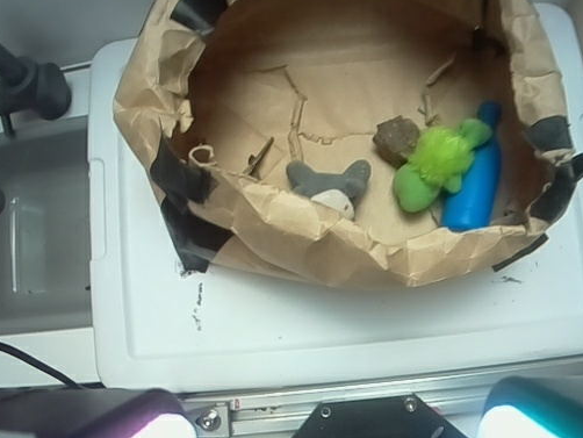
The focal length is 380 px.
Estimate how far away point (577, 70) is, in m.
0.297
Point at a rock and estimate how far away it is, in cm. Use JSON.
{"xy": [396, 136], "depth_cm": 27.8}
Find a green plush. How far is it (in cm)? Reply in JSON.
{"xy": [436, 163], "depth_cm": 25.5}
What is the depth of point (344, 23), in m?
0.296
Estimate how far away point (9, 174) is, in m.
0.308
